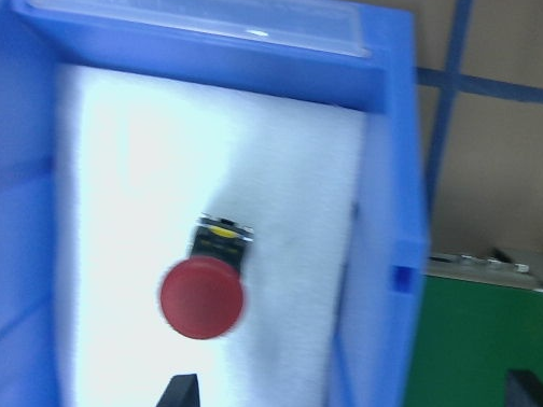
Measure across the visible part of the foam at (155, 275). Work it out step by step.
Real span: about 15.4 cm
Opposite edges: (57, 261), (336, 301)
Span in the image = sqrt((336 - 57)^2 + (301 - 261)^2) = 282 px
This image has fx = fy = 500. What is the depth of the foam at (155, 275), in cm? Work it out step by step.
Distance from the camera = focal length * real span / span in the image = 500 * 15.4 / 282 = 27.3 cm
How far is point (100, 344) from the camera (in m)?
0.285
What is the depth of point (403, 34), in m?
0.245
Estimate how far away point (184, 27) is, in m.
0.223
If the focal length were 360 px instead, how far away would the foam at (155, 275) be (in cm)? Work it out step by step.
Distance from the camera = focal length * real span / span in the image = 360 * 15.4 / 282 = 19.7 cm
